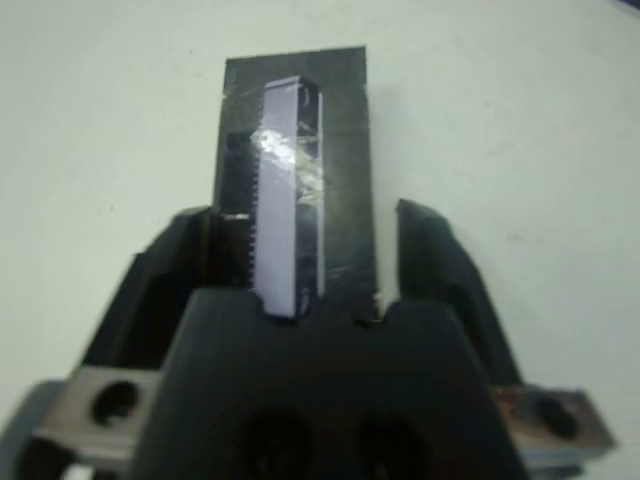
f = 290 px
Point (478, 164) and point (302, 161) differ in depth, and the closer of them is point (302, 161).
The range from the camera to point (128, 52) is 14.9 centimetres.
Comparing point (66, 75) and point (526, 268), the smaller distance from the camera belongs to point (526, 268).
Point (62, 364) appears at a camera distance of 11.5 centimetres.
Going straight from point (128, 52) to point (438, 77) covers 15.1 centimetres.
